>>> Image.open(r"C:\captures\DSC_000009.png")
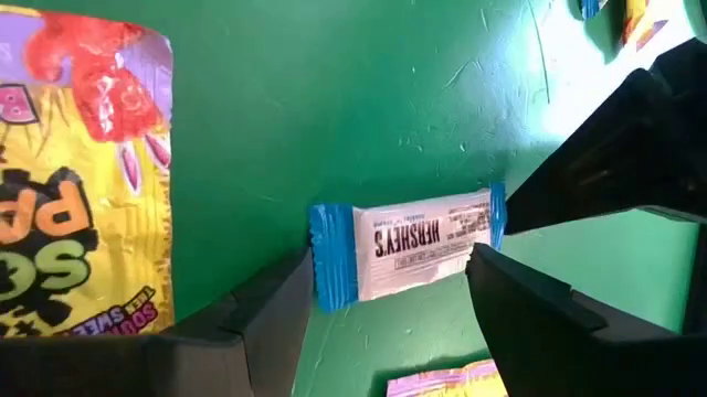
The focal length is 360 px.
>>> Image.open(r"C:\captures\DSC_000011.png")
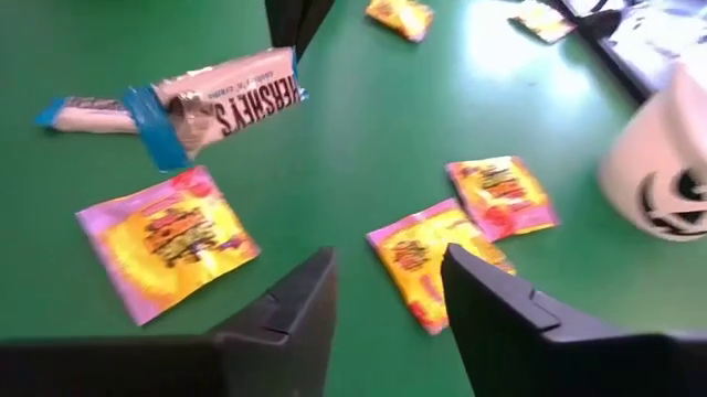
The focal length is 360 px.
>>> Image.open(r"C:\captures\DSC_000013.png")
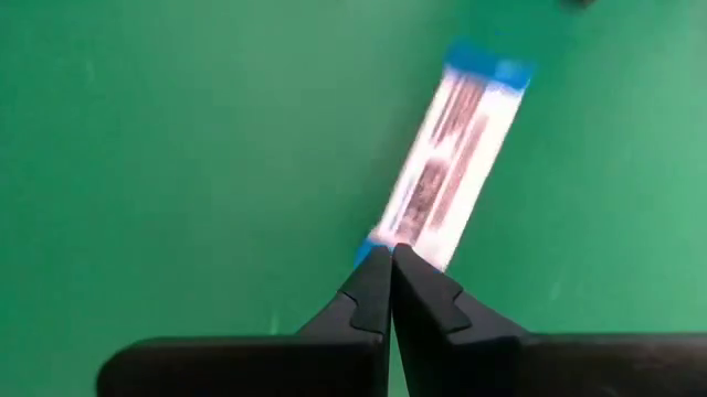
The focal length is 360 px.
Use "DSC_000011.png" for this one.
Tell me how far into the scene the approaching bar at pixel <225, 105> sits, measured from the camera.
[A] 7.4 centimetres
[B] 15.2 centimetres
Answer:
B
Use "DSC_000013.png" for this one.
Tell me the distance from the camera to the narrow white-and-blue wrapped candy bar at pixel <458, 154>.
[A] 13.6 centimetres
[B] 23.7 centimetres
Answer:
A
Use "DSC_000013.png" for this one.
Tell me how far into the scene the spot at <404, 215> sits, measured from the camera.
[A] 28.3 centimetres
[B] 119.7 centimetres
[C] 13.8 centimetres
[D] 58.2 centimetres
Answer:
C
